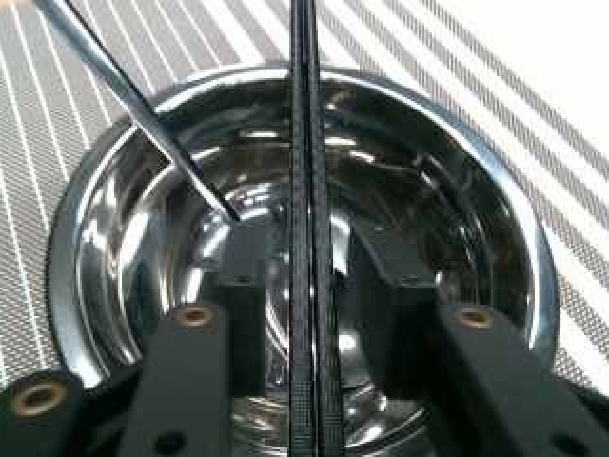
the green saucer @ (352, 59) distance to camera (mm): No green saucer in view
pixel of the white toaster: Not in this picture
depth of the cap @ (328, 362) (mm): Cap not found
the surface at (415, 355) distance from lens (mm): 78
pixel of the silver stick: (145, 105)
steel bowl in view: Yes
